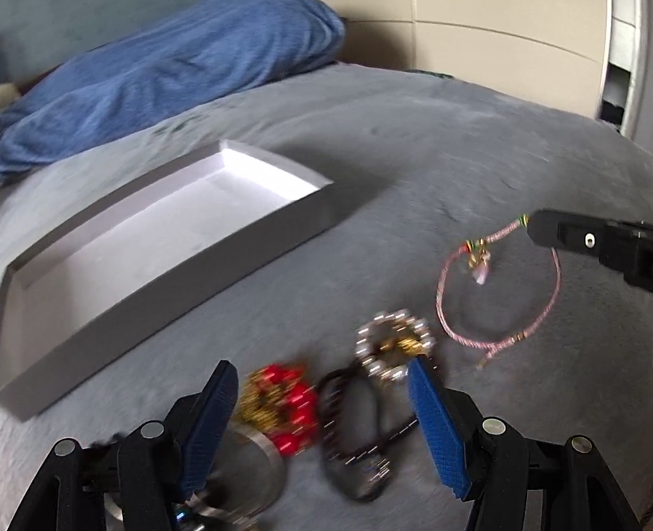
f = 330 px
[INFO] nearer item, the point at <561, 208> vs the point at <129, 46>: the point at <561, 208>
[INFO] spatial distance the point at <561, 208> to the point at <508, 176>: 7.1 cm
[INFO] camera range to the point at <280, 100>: 62.8 cm
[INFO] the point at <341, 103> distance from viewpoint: 56.1 cm
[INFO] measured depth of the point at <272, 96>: 67.0 cm
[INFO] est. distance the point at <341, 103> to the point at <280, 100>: 15.0 cm
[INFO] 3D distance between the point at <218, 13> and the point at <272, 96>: 57.8 cm
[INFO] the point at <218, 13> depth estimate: 83.3 cm
